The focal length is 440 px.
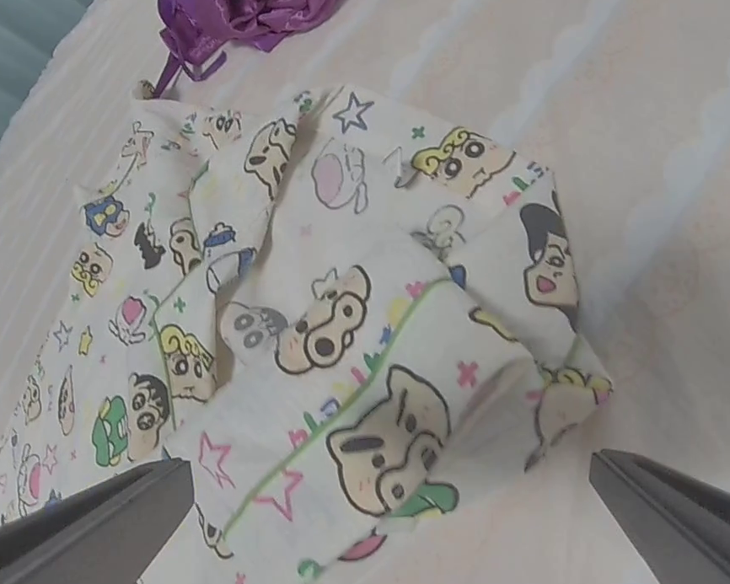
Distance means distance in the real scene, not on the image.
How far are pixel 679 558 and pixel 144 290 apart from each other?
0.314m

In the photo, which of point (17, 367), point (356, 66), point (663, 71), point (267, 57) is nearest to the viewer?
point (663, 71)

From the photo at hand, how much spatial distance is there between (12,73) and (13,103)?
0.320 ft

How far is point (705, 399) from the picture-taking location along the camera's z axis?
0.120 metres

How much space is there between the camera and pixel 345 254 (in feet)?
0.701

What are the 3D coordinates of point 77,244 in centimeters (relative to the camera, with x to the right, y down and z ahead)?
(-28.9, -4.2, 39.1)

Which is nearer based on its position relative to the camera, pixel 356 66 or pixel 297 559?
pixel 297 559

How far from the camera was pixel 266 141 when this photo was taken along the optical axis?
237 mm

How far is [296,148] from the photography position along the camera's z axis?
9.52 inches

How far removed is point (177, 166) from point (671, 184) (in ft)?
0.930

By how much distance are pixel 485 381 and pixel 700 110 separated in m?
0.140

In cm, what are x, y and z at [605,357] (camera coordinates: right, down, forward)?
(8.4, 2.4, 14.0)

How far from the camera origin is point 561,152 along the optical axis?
0.548ft

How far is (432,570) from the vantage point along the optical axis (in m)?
0.147

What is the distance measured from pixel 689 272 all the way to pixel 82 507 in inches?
7.09

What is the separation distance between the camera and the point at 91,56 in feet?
2.072

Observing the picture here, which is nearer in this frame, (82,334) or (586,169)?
(586,169)

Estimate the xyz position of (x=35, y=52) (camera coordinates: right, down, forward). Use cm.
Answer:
(-105.3, -72.5, 105.6)

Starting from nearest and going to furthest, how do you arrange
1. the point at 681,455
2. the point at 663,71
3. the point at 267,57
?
the point at 681,455, the point at 663,71, the point at 267,57

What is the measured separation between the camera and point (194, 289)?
9.22 inches

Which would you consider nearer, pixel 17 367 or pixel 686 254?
pixel 686 254

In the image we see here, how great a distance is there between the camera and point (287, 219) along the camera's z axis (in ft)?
0.776

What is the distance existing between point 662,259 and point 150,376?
0.884ft
